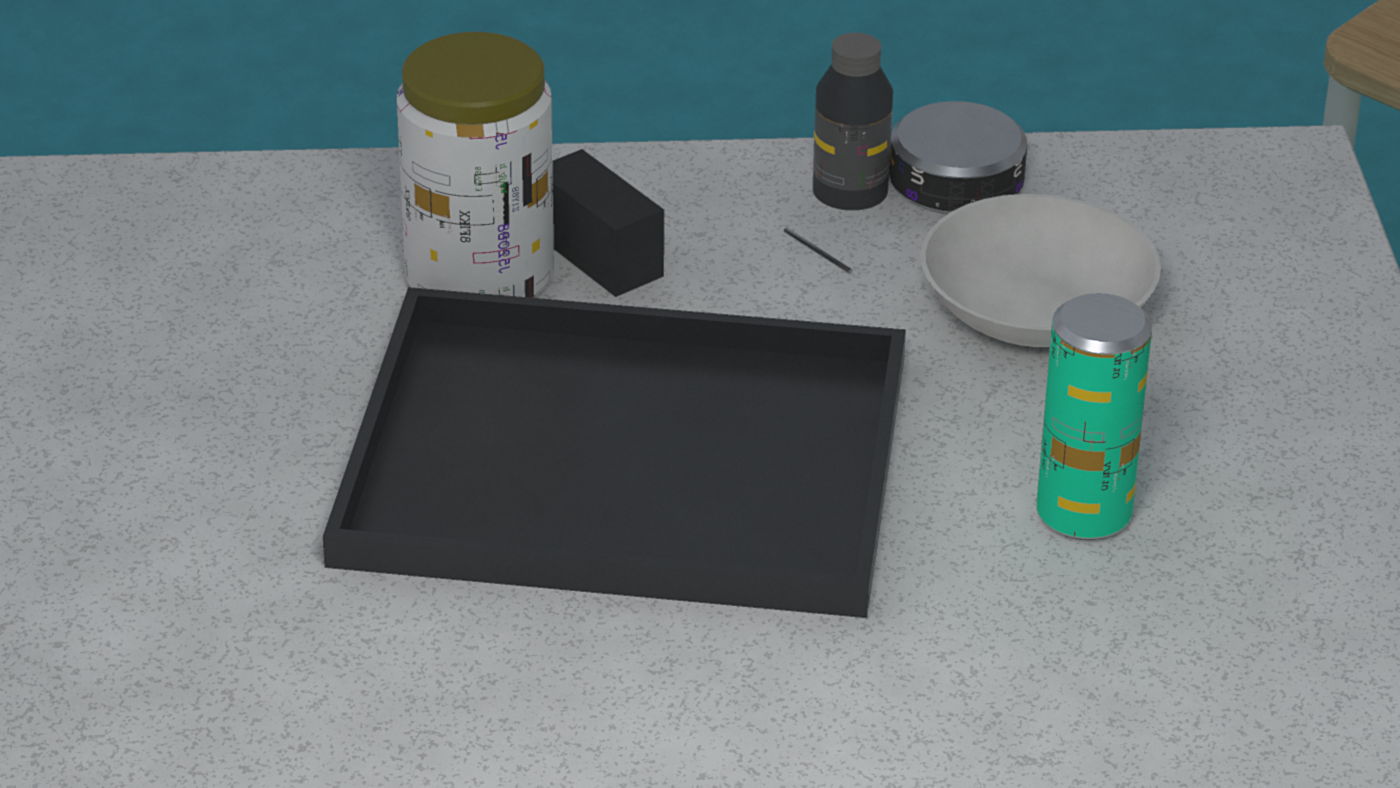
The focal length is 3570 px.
- How long is the bottle, measured along its longest visible side (feet)?
- 0.4 feet
- How long is the can at (1093, 415) please (feet)?
- 0.5 feet
- From this vantage point, how far off is the box (feet)?
- 6.9 feet
- Exceeds 0.26 feet in width: the can at (1093, 415)? True or false?
- False
- Do you know how wide the box is (feet)?
- 0.3 feet
